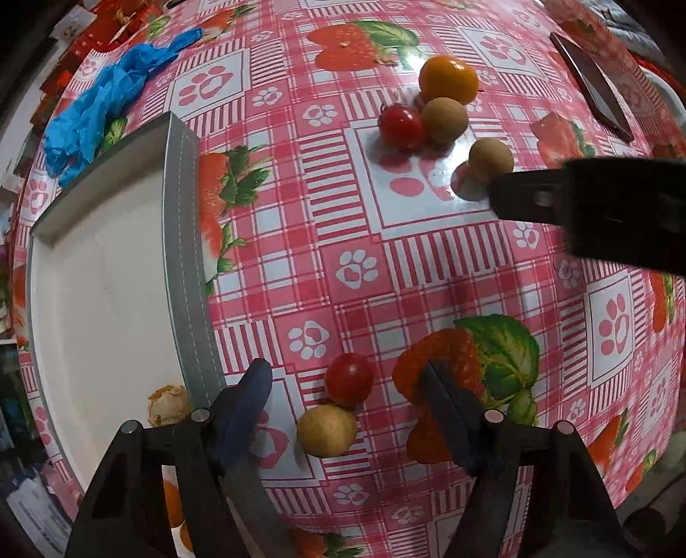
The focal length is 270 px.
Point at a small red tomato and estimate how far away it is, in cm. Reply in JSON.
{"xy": [348, 378], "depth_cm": 10.7}
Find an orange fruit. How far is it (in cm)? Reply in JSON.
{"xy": [444, 76], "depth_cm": 10.0}
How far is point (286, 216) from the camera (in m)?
0.126
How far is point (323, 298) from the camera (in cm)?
12.4
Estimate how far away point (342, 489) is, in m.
0.120
